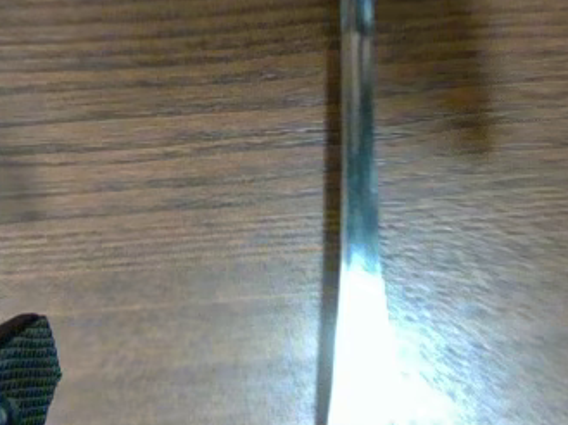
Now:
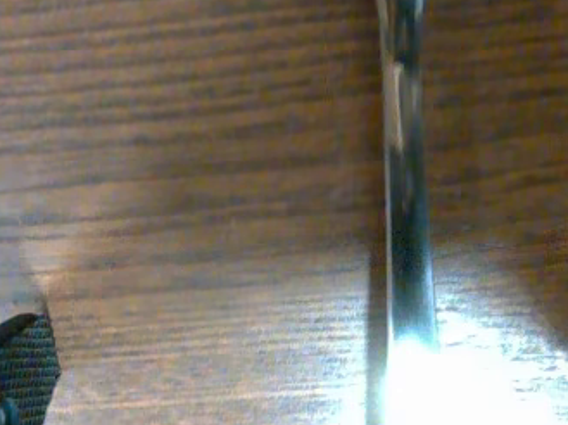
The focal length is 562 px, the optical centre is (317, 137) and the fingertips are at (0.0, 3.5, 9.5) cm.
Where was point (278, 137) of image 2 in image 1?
[256, 82]
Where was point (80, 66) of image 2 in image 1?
[95, 20]
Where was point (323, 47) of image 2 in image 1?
[294, 12]
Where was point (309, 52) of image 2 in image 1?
[283, 16]
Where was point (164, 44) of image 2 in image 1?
[165, 4]
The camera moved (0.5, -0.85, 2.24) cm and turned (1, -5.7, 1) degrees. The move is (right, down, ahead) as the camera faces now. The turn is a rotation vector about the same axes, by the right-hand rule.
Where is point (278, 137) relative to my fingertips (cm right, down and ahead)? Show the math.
Match in image 1: (256, 82)
Lens distortion: small
Without the rotation = (256, 82) rotated by (-1, 5.7, -1) degrees = (311, 93)
Shift in y = 93 - 137 = -44 px
Pixels from centre = 93 - 137 = -44 px
Depth = (focal length * move down - pixels from centre * move ahead) / shift = (562 * (-0.85) - (-44) * 2.24) / (-44) = (-477.7 - (-98.56)) / (-44) = -379.14 / (-44) = 8.6 cm
Right of the camera = (x - centre x) * depth / focal length = (278 - 317) * 8.6 / 562 = -0.6 cm
Down from the camera = (y - centre y) * depth / focal length = (137 - 137) * 8.6 / 562 = 0.0 cm
From the fingertips = (right, down, depth) - fingertips = (-0.6, 0.0, 8.6) - (0.0, 3.5, 9.5) = (-0.6, -3.5, -0.9) cm
Between the fingers? no
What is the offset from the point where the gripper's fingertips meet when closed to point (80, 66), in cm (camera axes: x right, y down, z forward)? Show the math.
Match in image 1: (95, 20)
Lens distortion: small
Without the rotation = (95, 20) rotated by (-1, 5.7, -1) degrees = (156, 37)
Shift in x = 156 - 80 = 76 px
Pixels from centre = 156 - 317 = -161 px
Depth = (focal length * move right - pixels from centre * move ahead) / shift = (562 * 0.5 - (-161) * 2.24) / 76 = (281 - (-360.64)) / 76 = 641.64 / 76 = 8.4 cm
Right of the camera = (x - centre x) * depth / focal length = (80 - 317) * 8.4 / 562 = -3.5 cm
Down from the camera = (y - centre y) * depth / focal length = (66 - 137) * 8.4 / 562 = -1.1 cm
From the fingertips = (right, down, depth) - fingertips = (-3.5, -1.1, 8.4) - (0.0, 3.5, 9.5) = (-3.5, -4.6, -1.1) cm
Between the fingers? no
